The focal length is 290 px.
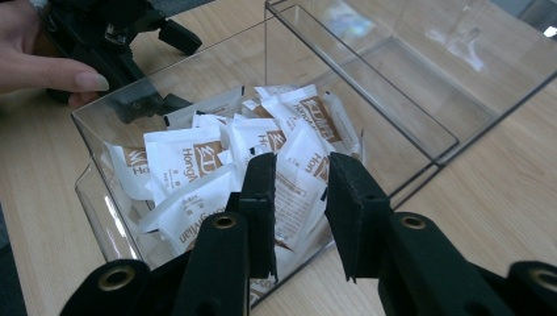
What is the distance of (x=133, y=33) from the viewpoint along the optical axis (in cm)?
25.6

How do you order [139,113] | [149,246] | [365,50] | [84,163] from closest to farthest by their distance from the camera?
[149,246]
[139,113]
[84,163]
[365,50]

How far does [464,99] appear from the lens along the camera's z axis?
0.992 ft

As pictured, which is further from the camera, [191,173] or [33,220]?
[33,220]

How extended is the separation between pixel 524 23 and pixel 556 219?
258mm

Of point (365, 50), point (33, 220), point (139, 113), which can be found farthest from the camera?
point (365, 50)

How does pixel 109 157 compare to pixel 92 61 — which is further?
pixel 92 61

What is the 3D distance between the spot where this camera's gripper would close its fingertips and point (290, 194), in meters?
0.071

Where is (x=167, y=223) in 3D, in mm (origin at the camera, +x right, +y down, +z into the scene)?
(-59, 35, 151)

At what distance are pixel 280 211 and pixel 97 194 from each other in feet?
0.324

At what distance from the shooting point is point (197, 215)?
0.540ft

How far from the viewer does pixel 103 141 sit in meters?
0.187

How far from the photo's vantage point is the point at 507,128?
28.8 cm

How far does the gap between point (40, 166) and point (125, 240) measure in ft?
0.610

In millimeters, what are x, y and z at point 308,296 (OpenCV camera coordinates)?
(22, 102, 209)

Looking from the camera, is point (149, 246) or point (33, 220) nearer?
point (149, 246)

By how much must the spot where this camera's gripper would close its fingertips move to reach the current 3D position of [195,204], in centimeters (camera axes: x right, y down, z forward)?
(-5.6, 2.0, 5.2)

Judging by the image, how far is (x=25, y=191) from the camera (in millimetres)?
243

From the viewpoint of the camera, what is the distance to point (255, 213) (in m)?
0.074

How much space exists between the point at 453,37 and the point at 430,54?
0.145 feet

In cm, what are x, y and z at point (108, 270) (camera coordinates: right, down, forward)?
(-3.5, 2.3, 5.8)

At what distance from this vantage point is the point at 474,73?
0.320m

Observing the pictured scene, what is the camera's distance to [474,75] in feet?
1.045

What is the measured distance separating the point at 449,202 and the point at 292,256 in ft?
0.554

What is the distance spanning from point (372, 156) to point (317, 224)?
0.420ft

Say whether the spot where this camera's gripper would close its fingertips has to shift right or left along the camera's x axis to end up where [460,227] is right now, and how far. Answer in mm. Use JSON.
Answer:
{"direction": "right", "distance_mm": 144}

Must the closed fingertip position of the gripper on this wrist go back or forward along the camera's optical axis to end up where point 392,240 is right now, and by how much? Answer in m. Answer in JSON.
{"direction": "back", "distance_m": 0.045}
